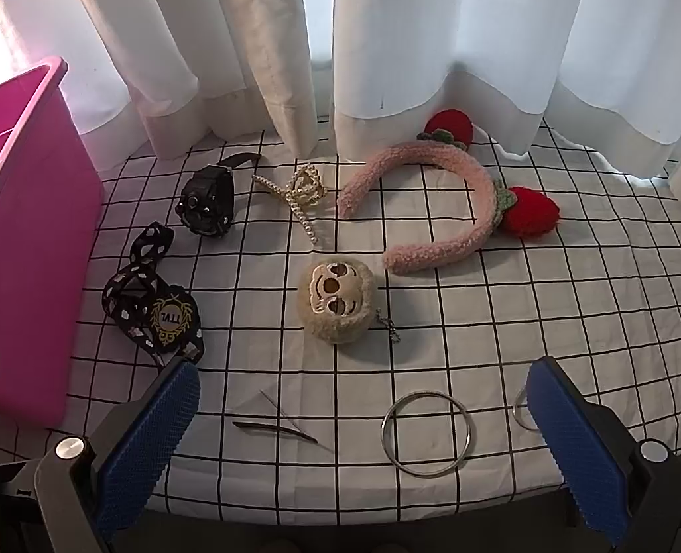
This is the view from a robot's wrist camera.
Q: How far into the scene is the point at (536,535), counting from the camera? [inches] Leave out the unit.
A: 33.3
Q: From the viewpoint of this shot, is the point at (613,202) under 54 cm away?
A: yes
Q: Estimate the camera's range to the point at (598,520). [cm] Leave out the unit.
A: 6.1
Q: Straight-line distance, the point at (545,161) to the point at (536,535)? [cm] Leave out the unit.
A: 98.2
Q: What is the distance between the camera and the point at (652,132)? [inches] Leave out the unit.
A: 14.0
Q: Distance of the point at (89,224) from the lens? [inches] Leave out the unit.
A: 15.9
